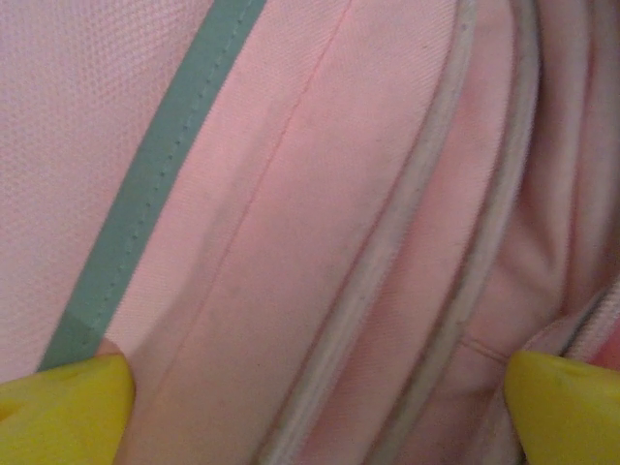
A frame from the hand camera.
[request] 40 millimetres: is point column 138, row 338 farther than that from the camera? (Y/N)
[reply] Y
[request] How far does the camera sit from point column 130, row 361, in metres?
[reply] 0.086 metres
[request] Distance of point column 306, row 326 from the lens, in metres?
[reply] 0.093 metres
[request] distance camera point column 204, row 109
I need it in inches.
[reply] 3.4 inches
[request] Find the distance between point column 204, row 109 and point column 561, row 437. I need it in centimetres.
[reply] 10.0 centimetres
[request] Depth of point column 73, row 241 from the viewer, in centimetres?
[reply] 8.2 centimetres
